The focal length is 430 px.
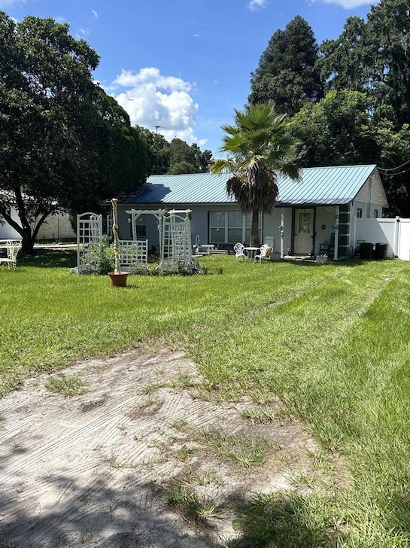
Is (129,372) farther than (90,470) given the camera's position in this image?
Yes

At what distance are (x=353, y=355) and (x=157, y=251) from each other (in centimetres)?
1611

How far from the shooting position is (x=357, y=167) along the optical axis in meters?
19.2

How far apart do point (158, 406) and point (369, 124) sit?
88.9 feet

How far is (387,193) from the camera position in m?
29.4

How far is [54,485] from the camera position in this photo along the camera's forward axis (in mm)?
2578

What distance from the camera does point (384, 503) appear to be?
7.54ft

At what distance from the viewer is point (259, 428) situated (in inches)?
128

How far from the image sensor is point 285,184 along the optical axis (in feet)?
64.6

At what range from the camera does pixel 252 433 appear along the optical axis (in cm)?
318

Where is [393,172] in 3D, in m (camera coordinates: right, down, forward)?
(12.27, -6.57, 27.95)

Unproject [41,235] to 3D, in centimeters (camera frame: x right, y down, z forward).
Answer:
(-1109, -257, 2933)

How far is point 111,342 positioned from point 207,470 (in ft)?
9.95

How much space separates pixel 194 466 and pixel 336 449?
96 cm

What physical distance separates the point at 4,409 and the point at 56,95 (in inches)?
637

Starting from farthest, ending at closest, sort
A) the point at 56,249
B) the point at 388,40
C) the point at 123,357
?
1. the point at 388,40
2. the point at 56,249
3. the point at 123,357

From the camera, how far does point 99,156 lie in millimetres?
18995

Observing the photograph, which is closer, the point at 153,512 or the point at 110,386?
the point at 153,512

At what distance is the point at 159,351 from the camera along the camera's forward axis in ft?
17.0

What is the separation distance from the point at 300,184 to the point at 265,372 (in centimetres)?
1594

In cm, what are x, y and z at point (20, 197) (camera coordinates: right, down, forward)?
(-768, -318, 1809)

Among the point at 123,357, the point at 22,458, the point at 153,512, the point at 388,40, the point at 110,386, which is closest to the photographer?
the point at 153,512

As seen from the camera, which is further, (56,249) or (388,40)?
(388,40)
